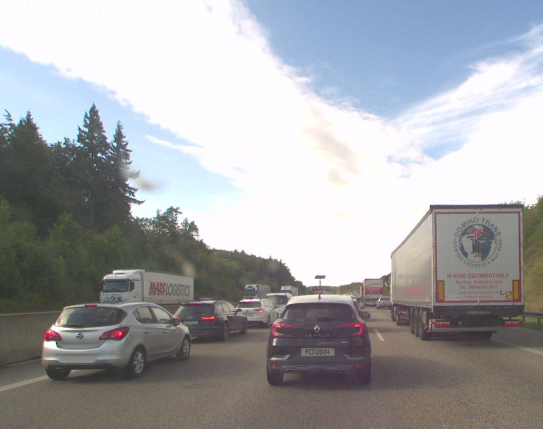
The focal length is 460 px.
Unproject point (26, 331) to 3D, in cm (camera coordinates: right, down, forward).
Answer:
(-611, 302, 1258)

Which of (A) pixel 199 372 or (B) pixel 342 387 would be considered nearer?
(B) pixel 342 387

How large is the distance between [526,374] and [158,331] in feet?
24.3

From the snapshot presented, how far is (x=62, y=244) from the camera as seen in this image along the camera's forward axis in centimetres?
5713

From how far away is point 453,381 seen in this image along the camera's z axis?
289 inches

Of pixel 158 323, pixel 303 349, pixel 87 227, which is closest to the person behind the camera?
pixel 303 349

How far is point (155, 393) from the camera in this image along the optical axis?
7.37 metres

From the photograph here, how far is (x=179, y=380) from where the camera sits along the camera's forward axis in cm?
848

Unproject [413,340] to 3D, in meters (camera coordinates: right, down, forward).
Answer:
(4.80, 4.13, 14.42)

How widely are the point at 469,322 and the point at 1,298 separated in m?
42.4

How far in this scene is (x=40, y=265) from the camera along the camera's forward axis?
162 feet

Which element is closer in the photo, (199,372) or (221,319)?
(199,372)

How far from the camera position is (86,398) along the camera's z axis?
732 centimetres

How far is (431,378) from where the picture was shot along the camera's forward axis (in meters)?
7.58

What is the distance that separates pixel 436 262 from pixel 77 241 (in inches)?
2340

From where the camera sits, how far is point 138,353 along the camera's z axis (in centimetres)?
900

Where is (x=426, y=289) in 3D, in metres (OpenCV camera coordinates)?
(4.71, 2.19, 13.16)

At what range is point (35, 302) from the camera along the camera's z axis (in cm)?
4625

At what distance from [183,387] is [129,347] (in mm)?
1567

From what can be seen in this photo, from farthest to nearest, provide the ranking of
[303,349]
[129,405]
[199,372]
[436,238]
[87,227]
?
1. [87,227]
2. [436,238]
3. [199,372]
4. [303,349]
5. [129,405]

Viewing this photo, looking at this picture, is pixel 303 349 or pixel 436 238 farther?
pixel 436 238

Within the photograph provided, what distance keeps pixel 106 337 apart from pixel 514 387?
7.19 metres

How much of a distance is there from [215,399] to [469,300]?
8.05 m
